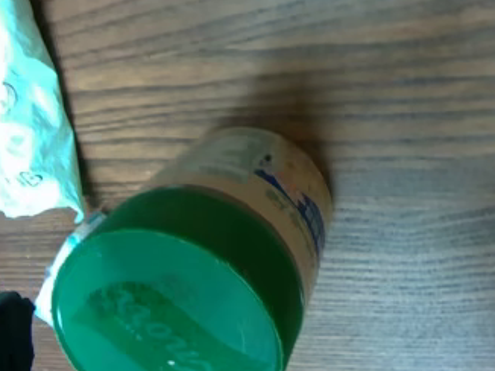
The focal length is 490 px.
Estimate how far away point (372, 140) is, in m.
0.185
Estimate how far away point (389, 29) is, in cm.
17.0
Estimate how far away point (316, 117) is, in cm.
18.7
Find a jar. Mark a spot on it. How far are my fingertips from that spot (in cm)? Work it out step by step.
Where the fingertips would meet: pixel (291, 320), depth ≈ 9.5 cm
Jar: pixel (190, 294), depth ≈ 12.2 cm
Ahead = object depth - fingertip depth = 12.2 - 9.5 = 2.7 cm
Right of the fingertips ≈ -2.5 cm
Down from the fingertips ≈ 0.4 cm
Distance = sqrt(ahead^2 + right^2 + down^2) = sqrt(2.7^2 + (-2.5)^2 + 0.4^2) = 3.7 cm
